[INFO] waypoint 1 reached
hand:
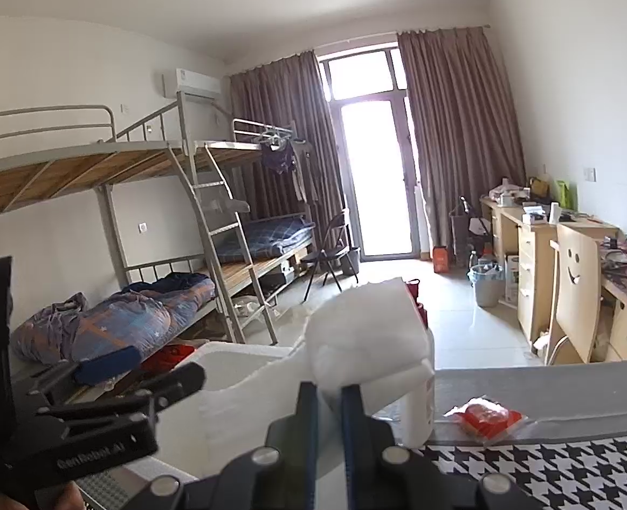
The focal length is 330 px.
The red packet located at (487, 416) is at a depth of 0.3 m.
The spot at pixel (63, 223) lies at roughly 1.9 m from the camera.
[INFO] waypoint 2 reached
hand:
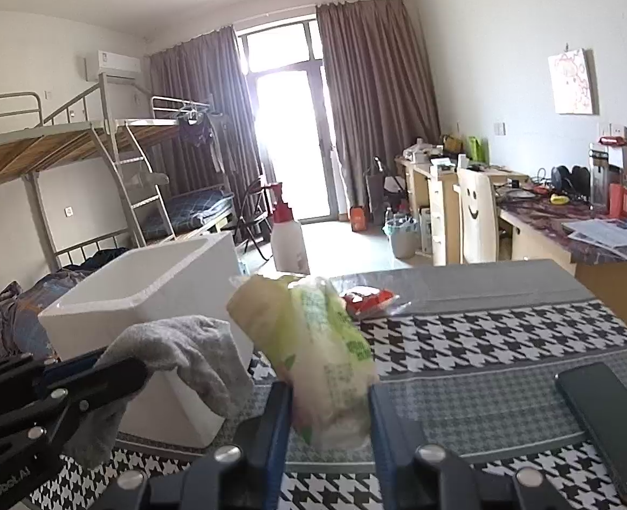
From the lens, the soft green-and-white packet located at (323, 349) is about 0.1 m away.
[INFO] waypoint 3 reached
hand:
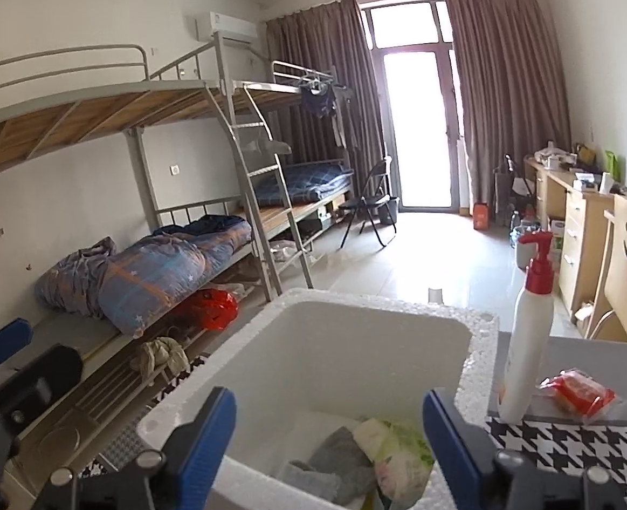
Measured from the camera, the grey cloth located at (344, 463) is 0.2 m away.
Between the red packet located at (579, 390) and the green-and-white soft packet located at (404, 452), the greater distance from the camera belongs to the red packet.
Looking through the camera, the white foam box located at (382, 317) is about 0.2 m away.
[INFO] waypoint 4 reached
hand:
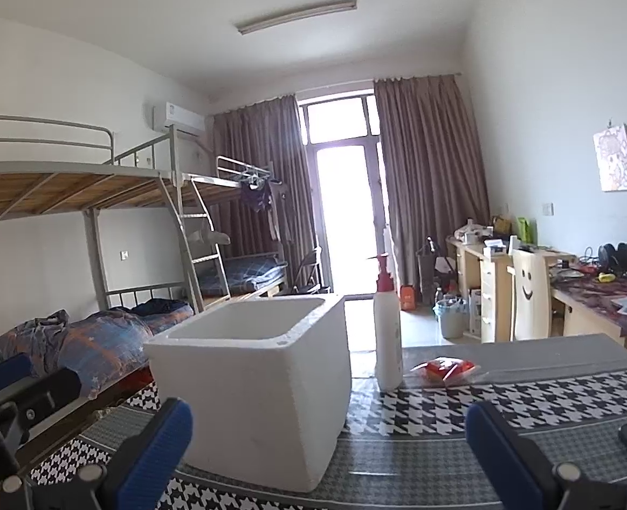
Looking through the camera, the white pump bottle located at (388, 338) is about 0.4 m away.
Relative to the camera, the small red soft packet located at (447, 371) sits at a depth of 0.4 m.
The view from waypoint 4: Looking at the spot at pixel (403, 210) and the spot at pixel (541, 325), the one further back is the spot at pixel (403, 210).
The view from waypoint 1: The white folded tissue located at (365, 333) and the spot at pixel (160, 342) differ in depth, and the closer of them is the white folded tissue located at (365, 333).
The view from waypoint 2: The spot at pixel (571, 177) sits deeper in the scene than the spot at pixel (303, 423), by 0.9 m.
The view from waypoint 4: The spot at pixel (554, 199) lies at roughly 1.8 m from the camera.
